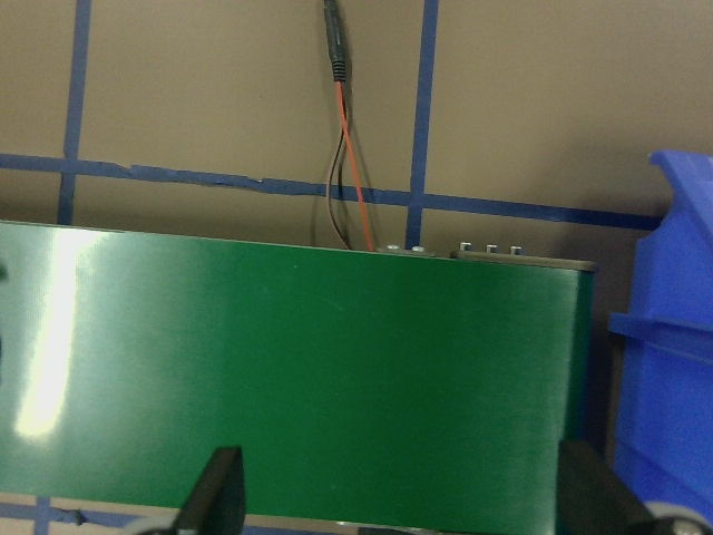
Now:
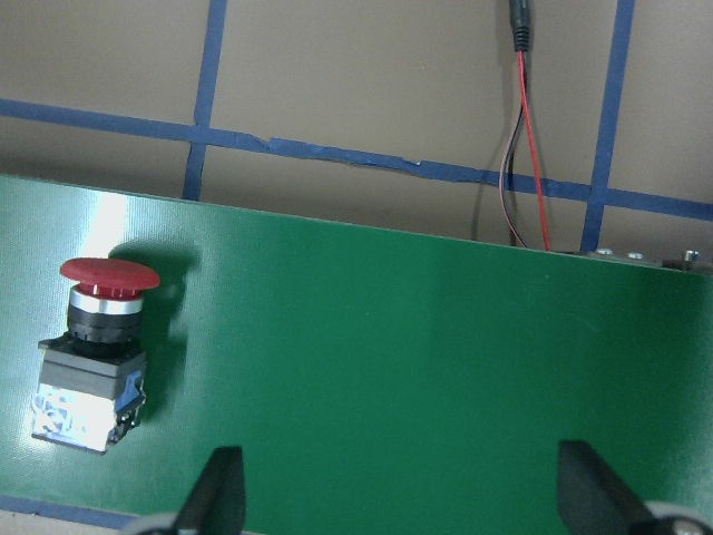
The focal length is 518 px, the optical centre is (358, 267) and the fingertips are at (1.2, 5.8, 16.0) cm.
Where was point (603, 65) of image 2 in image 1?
[413, 90]
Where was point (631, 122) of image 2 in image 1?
[440, 137]
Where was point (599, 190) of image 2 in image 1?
[417, 195]
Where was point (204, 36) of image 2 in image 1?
[69, 81]
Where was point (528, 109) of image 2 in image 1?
[349, 131]
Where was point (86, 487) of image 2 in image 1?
out of view
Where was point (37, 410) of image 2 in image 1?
out of view
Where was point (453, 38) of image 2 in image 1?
[283, 73]
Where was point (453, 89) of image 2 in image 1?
[286, 116]
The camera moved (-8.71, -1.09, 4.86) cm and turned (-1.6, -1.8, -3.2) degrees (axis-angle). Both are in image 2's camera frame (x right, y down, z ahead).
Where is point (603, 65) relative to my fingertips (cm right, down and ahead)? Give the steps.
In image 1: (413, 90)
Lens distortion: small
Without the rotation = (413, 90) rotated by (1.6, 1.8, 3.2) degrees = (441, 77)
Shift in x = 441 - 603 = -162 px
Pixels from centre = 441 - 358 = 83 px
Depth = (focal length × move right - pixels from centre × move ahead) / shift = (518 × (-8.71) - 83 × 4.86) / (-162) = (-4511.78 - 403.38) / (-162) = -4915.16 / (-162) = 30.3 cm
Right of the camera = (x - centre x) × depth / focal length = (603 - 358) × 30.3 / 518 = 14.3 cm
Down from the camera = (y - centre y) × depth / focal length = (65 - 267) × 30.3 / 518 = -11.8 cm
Offset = (right, down, depth) - fingertips = (14.3, -11.8, 30.3) - (1.2, 5.8, 16.0) = (13.1, -17.6, 14.3) cm
Would the fingertips close on that exact spot? no
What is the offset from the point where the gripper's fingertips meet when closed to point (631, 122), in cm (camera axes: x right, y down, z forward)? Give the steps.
In image 1: (440, 137)
Lens distortion: small
Without the rotation = (440, 137) rotated by (1.6, 1.8, 3.2) degrees = (465, 126)
Shift in x = 465 - 631 = -166 px
Pixels from centre = 465 - 358 = 107 px
Depth = (focal length × move right - pixels from centre × move ahead) / shift = (518 × (-8.71) - 107 × 4.86) / (-166) = (-4511.78 - 520.02) / (-166) = -5031.8 / (-166) = 30.3 cm
Right of the camera = (x - centre x) × depth / focal length = (631 - 358) × 30.3 / 518 = 16.0 cm
Down from the camera = (y - centre y) × depth / focal length = (122 - 267) × 30.3 / 518 = -8.5 cm
Offset = (right, down, depth) - fingertips = (16.0, -8.5, 30.3) - (1.2, 5.8, 16.0) = (14.8, -14.3, 14.3) cm
Would the fingertips close on that exact spot? no
